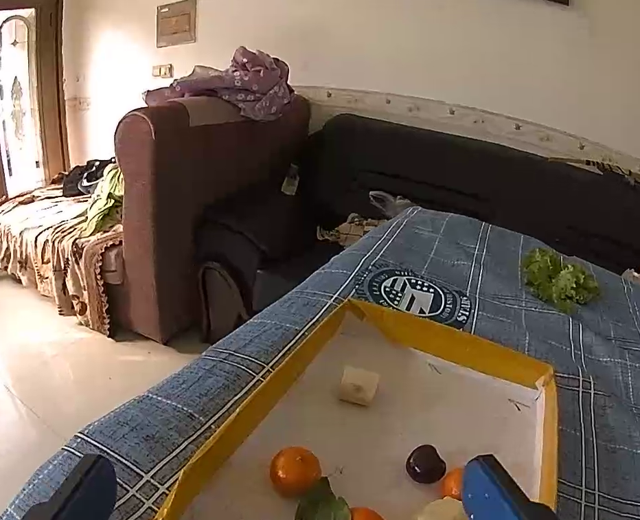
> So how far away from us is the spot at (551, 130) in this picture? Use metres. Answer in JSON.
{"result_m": 1.56}
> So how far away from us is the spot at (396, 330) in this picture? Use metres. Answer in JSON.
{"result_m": 0.42}
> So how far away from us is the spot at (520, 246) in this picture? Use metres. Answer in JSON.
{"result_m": 0.75}
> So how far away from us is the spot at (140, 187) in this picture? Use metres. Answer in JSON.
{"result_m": 1.28}
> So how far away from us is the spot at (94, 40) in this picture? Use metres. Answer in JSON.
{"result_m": 2.41}
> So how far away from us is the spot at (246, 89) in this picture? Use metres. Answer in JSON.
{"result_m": 1.43}
